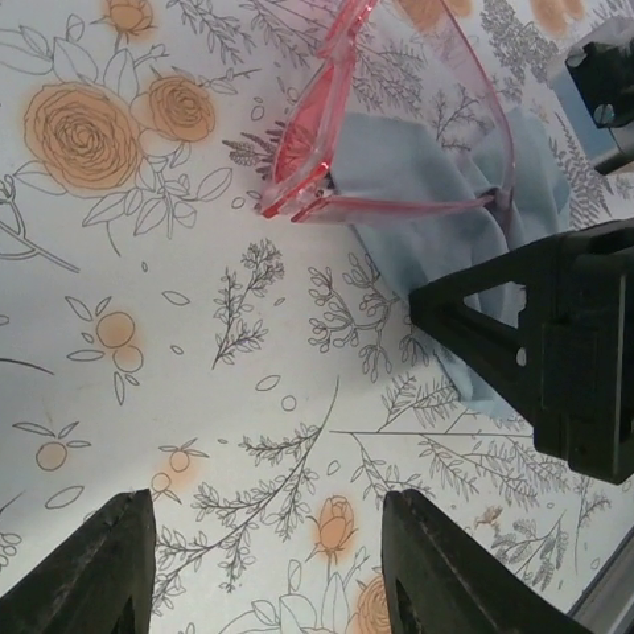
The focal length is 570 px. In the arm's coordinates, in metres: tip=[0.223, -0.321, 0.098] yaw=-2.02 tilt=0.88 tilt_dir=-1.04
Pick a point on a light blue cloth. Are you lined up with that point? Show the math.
Light blue cloth: pixel (392, 165)
Going straight down, the gripper lands at: (99, 500)
Gap right in the image: about 0.130 m
Gap up in the image: about 0.145 m
Image right, in the arm's axes = (cos(yaw), sin(yaw)) = (cos(-2.02), sin(-2.02)) = (-0.434, -0.901)
Image up, in the arm's axes = (-sin(yaw), cos(yaw)) = (0.901, -0.434)
Move = gap right * image right + gap up * image up = 0.130 * (-0.434, -0.901) + 0.145 * (0.901, -0.434) = (0.074, -0.180) m
New position = tip + move = (0.223, -0.321) + (0.074, -0.180) = (0.297, -0.501) m
Length of the move = sqrt(0.074^2 + (-0.180)^2) = 0.195 m
Lined up (within 0.02 m)? 0.195 >= 0.02, so no
